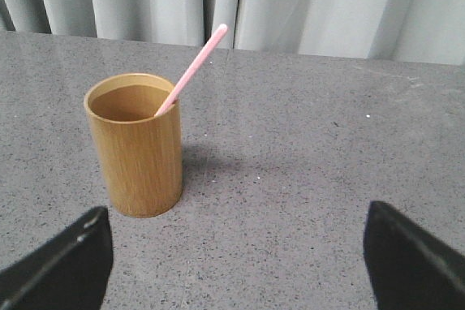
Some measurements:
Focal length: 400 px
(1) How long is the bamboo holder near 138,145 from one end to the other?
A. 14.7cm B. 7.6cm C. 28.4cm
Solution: A
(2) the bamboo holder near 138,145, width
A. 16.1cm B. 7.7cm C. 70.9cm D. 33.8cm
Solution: B
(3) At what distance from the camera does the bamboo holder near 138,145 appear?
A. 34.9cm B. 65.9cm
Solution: A
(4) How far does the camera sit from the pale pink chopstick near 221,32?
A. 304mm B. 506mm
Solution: A
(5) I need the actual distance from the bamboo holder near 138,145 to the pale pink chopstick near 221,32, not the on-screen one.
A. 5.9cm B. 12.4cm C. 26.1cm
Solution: B
